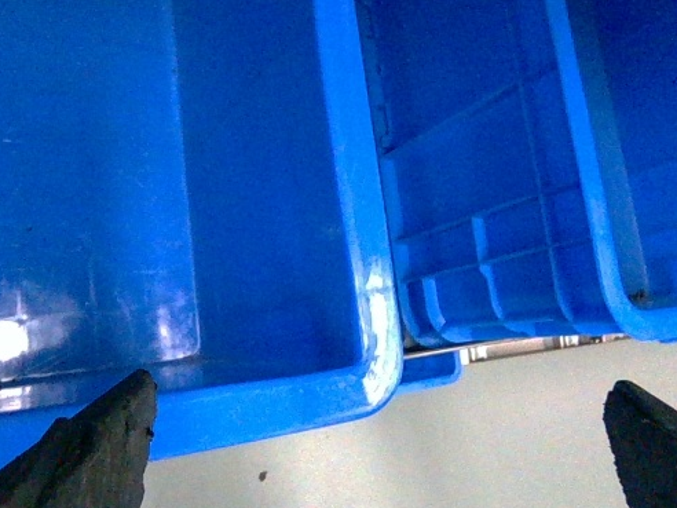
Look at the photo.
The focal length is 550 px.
Depth estimate for the blue crate near x=354, y=278, please. Reply in plain English. Answer: The camera is 18 cm from the blue crate near x=354, y=278.
What's farther from the viewpoint: the surface at x=443, y=288 or the surface at x=306, y=402? Reply in plain English. Answer: The surface at x=443, y=288 lies farther out.
Tell me how far into the scene the surface at x=394, y=342 sits, measured from the camera. Reply in plain English. Answer: I'd say 18 cm.
